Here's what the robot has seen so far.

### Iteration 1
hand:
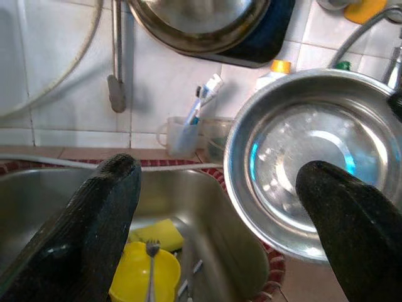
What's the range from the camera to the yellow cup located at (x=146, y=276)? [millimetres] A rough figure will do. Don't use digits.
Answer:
Three hundred eighty-six millimetres
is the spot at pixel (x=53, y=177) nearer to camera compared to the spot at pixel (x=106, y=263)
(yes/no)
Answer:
No
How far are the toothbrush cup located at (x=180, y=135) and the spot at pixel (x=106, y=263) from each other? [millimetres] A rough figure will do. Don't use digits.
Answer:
Four hundred sixty-eight millimetres

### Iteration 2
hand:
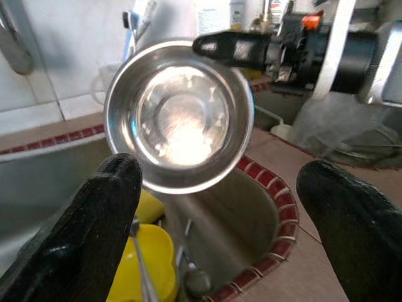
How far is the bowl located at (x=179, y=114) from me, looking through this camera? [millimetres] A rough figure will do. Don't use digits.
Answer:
Two hundred sixty-six millimetres
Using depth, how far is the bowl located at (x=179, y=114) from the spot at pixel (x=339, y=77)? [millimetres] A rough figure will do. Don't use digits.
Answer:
One hundred fifty millimetres

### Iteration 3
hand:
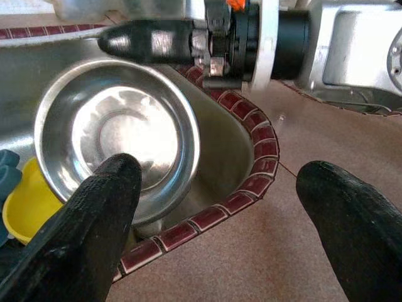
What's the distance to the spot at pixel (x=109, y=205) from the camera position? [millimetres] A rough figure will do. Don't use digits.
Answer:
Sixty-eight millimetres
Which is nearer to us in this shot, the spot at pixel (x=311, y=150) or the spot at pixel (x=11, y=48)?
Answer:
The spot at pixel (x=311, y=150)
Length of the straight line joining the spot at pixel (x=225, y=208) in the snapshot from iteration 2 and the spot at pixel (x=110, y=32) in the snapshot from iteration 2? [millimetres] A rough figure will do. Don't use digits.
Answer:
Three hundred fifty-five millimetres

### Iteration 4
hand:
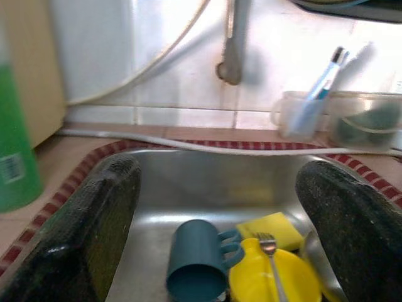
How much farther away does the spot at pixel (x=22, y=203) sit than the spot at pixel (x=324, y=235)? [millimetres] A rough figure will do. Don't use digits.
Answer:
One hundred sixty-nine millimetres
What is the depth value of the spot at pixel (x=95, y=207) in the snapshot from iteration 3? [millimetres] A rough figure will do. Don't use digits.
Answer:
Sixty-three millimetres
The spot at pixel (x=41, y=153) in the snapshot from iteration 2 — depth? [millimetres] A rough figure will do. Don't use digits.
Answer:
Three hundred sixty-seven millimetres
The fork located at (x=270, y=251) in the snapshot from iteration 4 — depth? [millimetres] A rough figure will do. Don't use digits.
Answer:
Three hundred forty-eight millimetres
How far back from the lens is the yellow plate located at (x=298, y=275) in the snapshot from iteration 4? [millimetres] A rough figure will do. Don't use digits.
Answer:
Three hundred sixteen millimetres
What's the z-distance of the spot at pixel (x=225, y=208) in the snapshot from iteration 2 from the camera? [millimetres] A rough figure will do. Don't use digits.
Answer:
Three hundred sixty-eight millimetres
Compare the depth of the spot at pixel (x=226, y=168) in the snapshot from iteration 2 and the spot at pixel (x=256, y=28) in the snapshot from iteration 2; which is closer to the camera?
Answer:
The spot at pixel (x=226, y=168) in the snapshot from iteration 2
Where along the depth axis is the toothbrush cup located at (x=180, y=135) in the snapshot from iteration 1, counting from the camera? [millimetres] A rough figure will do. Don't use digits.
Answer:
Five hundred thirty-three millimetres
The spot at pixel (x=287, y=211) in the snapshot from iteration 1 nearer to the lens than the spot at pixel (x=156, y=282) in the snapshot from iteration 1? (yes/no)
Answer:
Yes
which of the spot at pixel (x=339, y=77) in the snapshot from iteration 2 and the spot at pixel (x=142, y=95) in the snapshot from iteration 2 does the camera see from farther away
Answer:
The spot at pixel (x=142, y=95) in the snapshot from iteration 2
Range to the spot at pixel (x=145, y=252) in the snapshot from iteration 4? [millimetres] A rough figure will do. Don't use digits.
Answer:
Three hundred ninety-nine millimetres
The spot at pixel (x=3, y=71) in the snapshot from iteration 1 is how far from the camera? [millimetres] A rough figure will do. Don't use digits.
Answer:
Four hundred fifty-nine millimetres
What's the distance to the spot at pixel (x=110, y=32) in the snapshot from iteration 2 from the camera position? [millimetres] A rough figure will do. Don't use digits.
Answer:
Four hundred thirty-seven millimetres
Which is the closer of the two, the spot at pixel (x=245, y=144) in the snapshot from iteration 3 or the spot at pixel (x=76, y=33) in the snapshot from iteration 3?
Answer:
The spot at pixel (x=245, y=144) in the snapshot from iteration 3
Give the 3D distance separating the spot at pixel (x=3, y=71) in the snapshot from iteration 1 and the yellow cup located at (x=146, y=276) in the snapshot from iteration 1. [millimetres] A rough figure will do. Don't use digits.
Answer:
Four hundred forty-one millimetres
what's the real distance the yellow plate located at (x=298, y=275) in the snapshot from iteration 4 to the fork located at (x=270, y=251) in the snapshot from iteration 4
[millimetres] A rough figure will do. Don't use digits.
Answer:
Forty-six millimetres
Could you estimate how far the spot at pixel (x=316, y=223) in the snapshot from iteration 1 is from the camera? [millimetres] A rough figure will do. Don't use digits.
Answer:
Ninety millimetres
